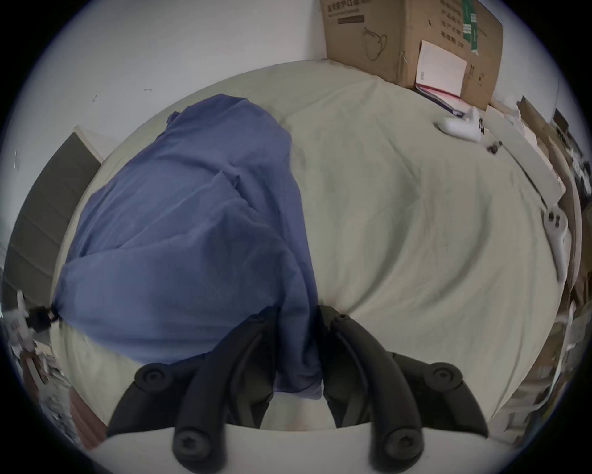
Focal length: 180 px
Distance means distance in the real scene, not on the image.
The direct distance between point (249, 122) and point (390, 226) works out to 212 millimeters.
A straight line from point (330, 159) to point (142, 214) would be 239 millimeters long.
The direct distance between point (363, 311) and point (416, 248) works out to 60 millimeters.
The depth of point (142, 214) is 171 millimeters.
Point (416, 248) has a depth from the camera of 108 millimeters.
